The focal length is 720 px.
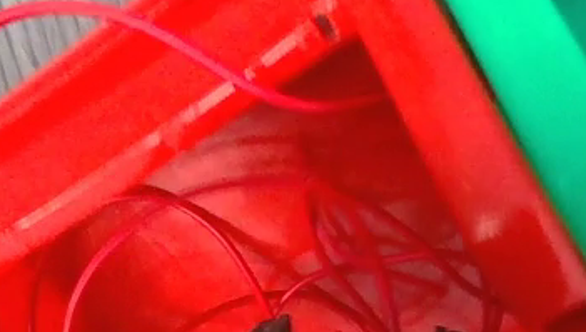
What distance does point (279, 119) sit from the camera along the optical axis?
6.15 inches

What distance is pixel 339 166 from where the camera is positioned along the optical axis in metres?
0.160

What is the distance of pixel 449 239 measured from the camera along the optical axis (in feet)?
0.542

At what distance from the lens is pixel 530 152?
3.24 inches

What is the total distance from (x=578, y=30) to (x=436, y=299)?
0.231ft

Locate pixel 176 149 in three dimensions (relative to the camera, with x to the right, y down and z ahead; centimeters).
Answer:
(-1.8, -0.2, 11.6)

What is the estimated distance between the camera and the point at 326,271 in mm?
171

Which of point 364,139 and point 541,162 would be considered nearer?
point 541,162

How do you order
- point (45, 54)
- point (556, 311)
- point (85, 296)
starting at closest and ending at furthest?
point (556, 311) → point (45, 54) → point (85, 296)

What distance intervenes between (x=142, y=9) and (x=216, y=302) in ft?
0.273

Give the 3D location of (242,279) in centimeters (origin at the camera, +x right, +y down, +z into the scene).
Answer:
(-1.2, 2.8, 17.4)

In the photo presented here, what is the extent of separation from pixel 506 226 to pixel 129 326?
0.125 meters

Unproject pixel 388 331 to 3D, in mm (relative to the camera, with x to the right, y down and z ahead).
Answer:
(24, 42, 179)

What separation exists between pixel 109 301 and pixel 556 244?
127mm

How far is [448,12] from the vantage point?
3.58 inches

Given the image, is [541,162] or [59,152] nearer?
[541,162]

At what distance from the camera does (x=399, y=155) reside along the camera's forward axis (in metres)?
0.158

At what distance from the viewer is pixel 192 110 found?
0.372 feet

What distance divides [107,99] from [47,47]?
0.136 ft

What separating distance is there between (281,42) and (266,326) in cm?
5.9

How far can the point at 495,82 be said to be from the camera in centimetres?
8.5

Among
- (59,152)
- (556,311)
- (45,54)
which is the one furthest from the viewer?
(45,54)
